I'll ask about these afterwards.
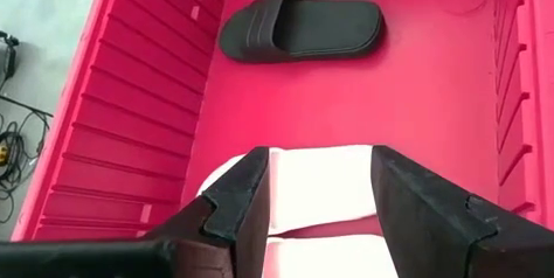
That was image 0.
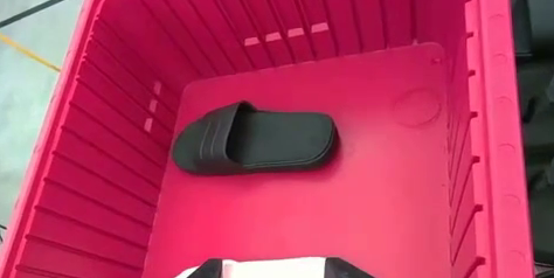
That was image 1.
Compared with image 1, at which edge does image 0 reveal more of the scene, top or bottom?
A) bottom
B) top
A
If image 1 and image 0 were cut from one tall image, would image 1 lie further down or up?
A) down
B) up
B
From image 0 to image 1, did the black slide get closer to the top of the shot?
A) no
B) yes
A
